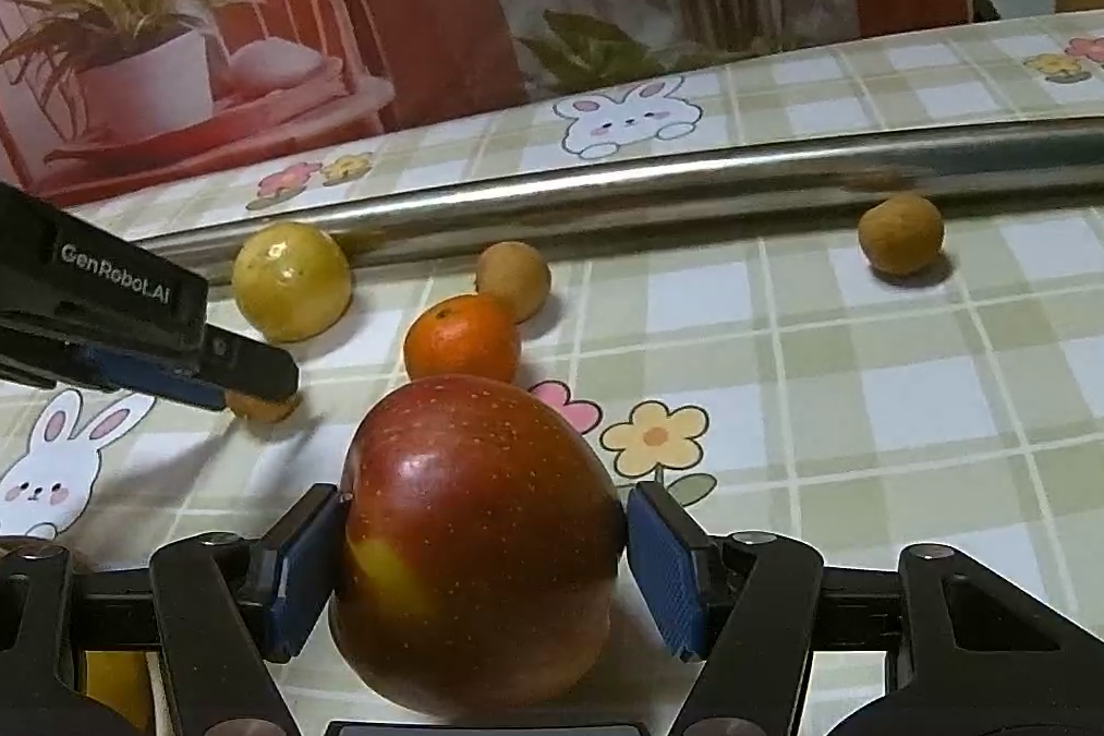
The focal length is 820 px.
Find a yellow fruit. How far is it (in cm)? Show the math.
Pixel: (291, 273)
Opposite edges: (255, 233), (327, 328)
Apparent span = √((327 - 255)² + (328 - 233)²) = 119 px
Actual span ≈ 4.9 cm
Depth = focal length · actual span / apparent span = 820 · 4.9 / 119 = 33.8 cm
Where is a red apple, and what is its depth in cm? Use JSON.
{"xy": [484, 539], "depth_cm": 11.6}
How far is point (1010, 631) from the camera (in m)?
0.068
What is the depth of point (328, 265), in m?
0.319
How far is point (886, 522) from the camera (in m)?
0.183
